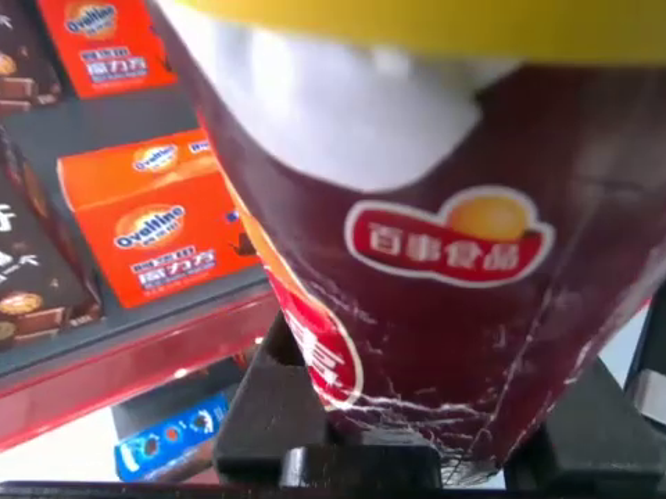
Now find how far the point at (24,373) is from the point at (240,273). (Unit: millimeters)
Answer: Approx. 141 mm
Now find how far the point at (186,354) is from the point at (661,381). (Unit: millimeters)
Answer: Approx. 408 mm
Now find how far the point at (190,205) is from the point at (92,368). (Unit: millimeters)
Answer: Approx. 124 mm
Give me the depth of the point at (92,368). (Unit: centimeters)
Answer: Approx. 30.3 cm
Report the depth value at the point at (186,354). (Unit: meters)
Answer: Approx. 0.329 m
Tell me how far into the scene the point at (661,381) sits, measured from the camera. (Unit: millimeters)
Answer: Approx. 391 mm
